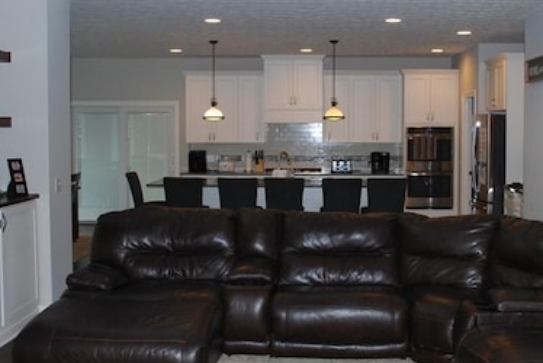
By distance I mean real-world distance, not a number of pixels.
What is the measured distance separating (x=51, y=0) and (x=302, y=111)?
5.00 meters

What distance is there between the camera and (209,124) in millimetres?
10358

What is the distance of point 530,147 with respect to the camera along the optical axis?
21.5 feet

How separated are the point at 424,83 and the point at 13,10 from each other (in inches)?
242

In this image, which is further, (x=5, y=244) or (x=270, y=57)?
(x=270, y=57)

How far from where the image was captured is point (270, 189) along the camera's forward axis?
23.4 ft

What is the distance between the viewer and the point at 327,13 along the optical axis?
6555 millimetres

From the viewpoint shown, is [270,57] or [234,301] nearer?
[234,301]

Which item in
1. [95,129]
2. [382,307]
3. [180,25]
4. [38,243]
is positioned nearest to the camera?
[382,307]

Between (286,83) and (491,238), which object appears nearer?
(491,238)

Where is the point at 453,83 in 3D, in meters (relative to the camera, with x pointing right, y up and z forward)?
(2.70, 1.45, 9.68)

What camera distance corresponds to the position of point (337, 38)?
26.7 feet

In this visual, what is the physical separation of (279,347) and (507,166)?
458 centimetres

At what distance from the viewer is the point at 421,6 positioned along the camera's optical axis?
614 centimetres

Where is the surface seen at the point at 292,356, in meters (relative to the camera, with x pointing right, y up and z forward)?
(0.14, -1.15, 4.40)

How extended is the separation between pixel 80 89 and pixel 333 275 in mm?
7382

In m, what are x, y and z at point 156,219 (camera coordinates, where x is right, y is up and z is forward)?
(-0.86, -0.29, 5.03)

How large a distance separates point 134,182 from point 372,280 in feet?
12.9

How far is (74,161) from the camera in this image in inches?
438

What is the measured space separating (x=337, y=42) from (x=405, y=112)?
6.24ft

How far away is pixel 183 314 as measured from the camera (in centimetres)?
394

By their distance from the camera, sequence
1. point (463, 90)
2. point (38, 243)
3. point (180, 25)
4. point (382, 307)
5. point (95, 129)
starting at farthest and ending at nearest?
point (95, 129) > point (463, 90) > point (180, 25) > point (38, 243) > point (382, 307)

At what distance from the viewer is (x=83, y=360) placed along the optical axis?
3691 millimetres
